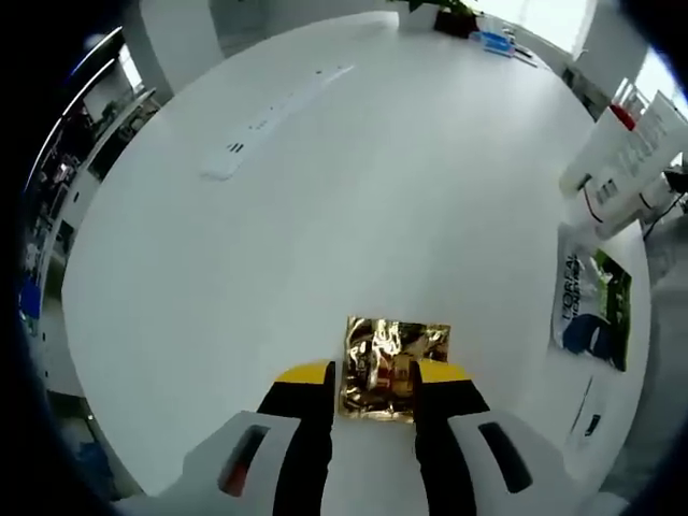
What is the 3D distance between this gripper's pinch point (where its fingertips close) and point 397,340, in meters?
0.02

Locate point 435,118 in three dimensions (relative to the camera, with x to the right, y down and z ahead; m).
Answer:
(0.077, -0.159, 0.204)

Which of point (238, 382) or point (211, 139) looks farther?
point (211, 139)

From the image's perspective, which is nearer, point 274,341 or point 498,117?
point 274,341

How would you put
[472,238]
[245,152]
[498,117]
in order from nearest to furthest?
[472,238], [245,152], [498,117]

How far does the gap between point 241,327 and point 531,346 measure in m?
0.20

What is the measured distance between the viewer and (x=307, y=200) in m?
0.17

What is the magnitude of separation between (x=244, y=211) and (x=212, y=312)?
0.277 ft

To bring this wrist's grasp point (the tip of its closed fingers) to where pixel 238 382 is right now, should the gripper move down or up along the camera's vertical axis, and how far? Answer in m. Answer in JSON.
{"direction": "down", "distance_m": 0.028}

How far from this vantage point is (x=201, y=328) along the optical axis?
131 mm

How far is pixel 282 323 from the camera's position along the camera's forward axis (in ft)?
0.44

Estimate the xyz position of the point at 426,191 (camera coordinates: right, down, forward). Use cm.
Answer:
(4.7, -5.6, 16.6)

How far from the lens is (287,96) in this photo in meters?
0.23

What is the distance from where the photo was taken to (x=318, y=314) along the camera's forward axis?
13.5cm

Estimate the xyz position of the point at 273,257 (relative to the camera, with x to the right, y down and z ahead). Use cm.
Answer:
(-6.4, -0.5, 14.9)

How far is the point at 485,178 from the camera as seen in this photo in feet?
0.56

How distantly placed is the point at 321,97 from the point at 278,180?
0.15 meters

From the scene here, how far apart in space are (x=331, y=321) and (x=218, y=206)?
14.4cm

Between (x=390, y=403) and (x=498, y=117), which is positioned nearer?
(x=390, y=403)

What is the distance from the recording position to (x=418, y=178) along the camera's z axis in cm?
17.1

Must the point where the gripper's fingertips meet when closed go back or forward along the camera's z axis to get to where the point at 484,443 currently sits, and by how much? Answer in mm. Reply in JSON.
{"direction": "back", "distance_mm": 79}

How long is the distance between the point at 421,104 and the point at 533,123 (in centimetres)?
18.8

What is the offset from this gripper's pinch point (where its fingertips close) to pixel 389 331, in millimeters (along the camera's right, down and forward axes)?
(17, -11, 5)

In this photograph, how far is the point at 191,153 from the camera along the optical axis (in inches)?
8.02

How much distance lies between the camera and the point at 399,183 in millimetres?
169

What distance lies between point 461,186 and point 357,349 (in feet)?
0.48

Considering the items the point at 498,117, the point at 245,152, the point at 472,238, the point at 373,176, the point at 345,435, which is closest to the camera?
the point at 345,435
